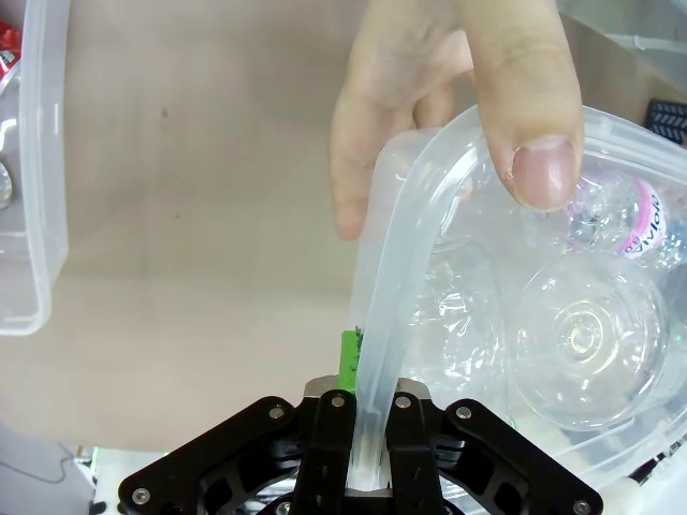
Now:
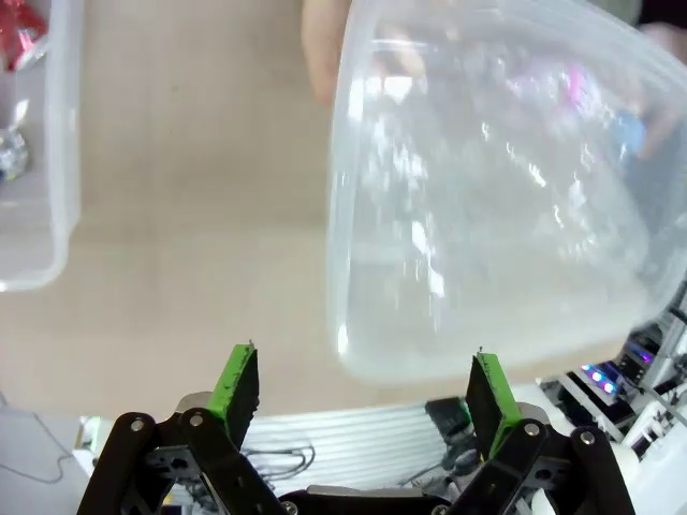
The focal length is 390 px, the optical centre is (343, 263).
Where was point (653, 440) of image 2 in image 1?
[658, 455]
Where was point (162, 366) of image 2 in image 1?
[160, 401]
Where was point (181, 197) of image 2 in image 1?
[174, 236]
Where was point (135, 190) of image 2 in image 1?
[125, 227]
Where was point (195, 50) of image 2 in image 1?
[185, 75]
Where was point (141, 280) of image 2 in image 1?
[134, 318]
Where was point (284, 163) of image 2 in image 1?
[285, 200]
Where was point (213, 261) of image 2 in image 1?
[209, 301]
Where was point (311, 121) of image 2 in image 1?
[315, 154]
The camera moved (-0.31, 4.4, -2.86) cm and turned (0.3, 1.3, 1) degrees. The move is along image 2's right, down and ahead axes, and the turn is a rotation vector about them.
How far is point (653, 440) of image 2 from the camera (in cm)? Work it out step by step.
Same point in image 1: (658, 455)
Lens distortion: too large to triangulate
Depth ≈ 128.0 cm
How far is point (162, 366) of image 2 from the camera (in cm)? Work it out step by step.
Same point in image 1: (160, 401)
Lens distortion: too large to triangulate
Depth ≈ 43.7 cm
